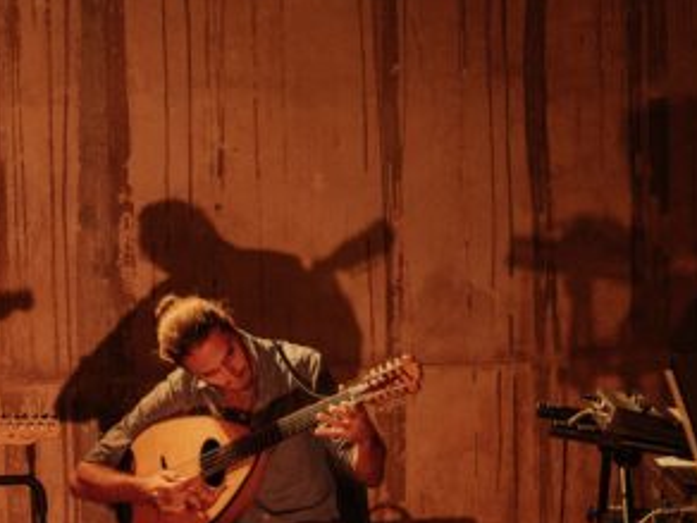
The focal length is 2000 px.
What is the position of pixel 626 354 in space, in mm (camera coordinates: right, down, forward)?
(1112, 373, 8013)

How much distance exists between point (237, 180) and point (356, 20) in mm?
784

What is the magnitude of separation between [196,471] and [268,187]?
5.65 feet

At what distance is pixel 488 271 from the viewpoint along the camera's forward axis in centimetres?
782

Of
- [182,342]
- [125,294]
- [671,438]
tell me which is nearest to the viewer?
[671,438]

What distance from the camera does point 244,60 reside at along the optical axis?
750 cm

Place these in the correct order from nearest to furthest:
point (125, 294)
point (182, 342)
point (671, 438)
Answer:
1. point (671, 438)
2. point (182, 342)
3. point (125, 294)

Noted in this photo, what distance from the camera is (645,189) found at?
8.06 meters

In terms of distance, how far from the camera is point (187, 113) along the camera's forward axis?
7416 millimetres

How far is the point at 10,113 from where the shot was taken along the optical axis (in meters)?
7.19

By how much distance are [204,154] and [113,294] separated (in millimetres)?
630

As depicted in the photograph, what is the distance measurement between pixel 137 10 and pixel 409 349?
5.42 feet

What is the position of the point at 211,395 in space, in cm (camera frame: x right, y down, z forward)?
(-43, 41, 617)

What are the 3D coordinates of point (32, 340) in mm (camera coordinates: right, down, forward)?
(-1144, 284, 7196)

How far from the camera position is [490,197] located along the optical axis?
783cm

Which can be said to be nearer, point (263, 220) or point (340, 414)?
point (340, 414)

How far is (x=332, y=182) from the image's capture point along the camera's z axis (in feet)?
25.0

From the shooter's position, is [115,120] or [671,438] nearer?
[671,438]

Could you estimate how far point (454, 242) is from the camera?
306 inches

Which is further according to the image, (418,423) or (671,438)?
(418,423)

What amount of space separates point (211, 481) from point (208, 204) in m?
1.63

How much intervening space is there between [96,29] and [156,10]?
237 mm

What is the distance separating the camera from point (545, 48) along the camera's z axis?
26.0ft
